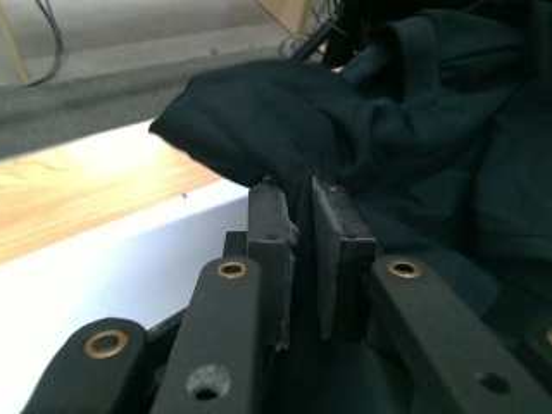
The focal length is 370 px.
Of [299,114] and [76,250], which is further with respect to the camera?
[76,250]

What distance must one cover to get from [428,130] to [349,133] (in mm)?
37

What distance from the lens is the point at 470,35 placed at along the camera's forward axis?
0.557ft

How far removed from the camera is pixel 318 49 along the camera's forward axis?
136.4cm

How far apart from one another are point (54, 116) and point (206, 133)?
137.4cm

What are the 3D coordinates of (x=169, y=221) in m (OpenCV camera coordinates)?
(-0.072, 0.010, 0.250)

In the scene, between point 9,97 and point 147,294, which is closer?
point 147,294

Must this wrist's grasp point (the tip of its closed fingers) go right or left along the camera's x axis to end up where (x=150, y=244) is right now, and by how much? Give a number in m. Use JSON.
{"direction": "left", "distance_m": 0.085}

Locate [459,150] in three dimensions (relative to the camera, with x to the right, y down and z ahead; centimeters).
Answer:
(7.9, -2.4, 16.5)

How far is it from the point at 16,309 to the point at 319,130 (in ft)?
0.64

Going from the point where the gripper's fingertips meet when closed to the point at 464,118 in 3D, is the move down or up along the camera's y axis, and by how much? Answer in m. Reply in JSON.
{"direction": "up", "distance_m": 0.043}

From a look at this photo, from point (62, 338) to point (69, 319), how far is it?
0.01 metres

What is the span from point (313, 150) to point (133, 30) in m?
1.78

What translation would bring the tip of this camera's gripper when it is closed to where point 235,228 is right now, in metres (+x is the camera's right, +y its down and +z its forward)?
(-0.032, 0.008, 0.142)

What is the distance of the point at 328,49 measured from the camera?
132.3cm

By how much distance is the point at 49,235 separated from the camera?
0.24m

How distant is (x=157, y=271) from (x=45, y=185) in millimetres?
121

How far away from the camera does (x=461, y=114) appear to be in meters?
0.16

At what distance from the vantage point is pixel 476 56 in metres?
0.17

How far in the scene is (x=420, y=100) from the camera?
15.9cm

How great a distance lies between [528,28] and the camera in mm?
175

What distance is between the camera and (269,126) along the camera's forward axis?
106 mm

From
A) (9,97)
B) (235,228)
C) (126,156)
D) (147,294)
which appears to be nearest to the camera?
(147,294)

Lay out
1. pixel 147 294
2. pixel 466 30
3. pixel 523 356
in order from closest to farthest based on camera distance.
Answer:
pixel 523 356 → pixel 466 30 → pixel 147 294

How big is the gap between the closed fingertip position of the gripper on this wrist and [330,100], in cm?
5.2

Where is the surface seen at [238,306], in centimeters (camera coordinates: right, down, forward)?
(-0.6, 1.7, 6.4)
